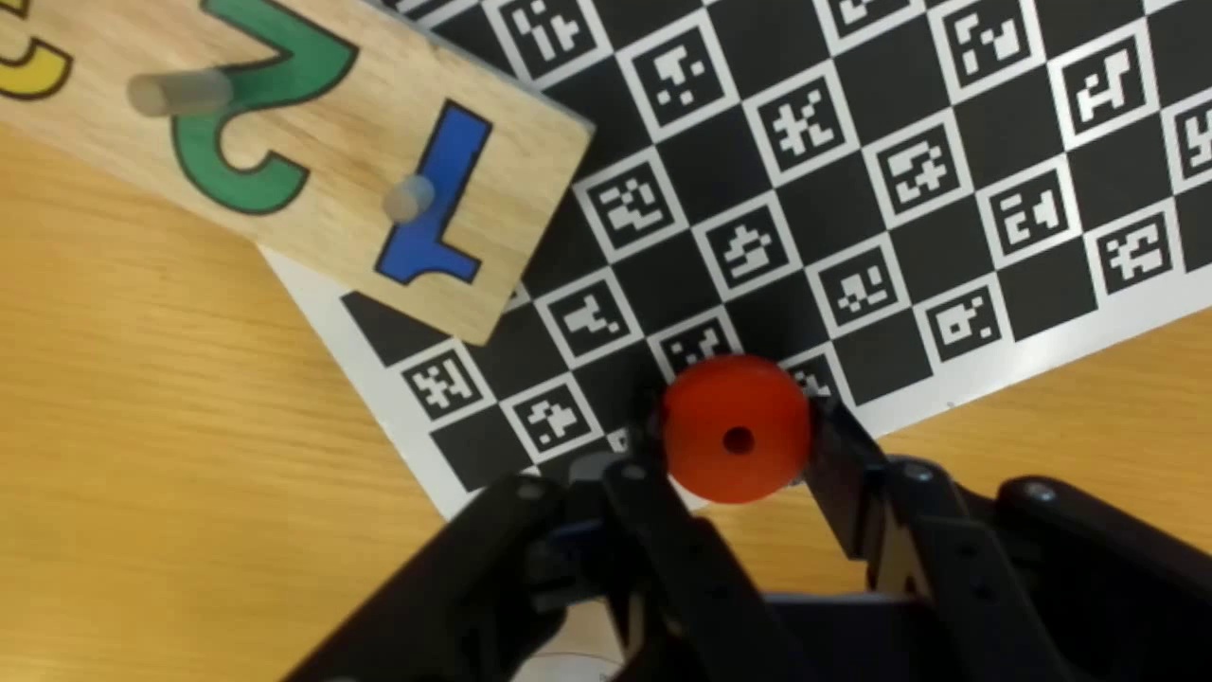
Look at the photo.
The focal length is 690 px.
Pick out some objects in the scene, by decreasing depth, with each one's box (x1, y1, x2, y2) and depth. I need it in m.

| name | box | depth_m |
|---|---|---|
| black and white checkerboard | [270, 0, 1212, 515] | 0.154 |
| wooden number puzzle board | [0, 0, 591, 344] | 0.135 |

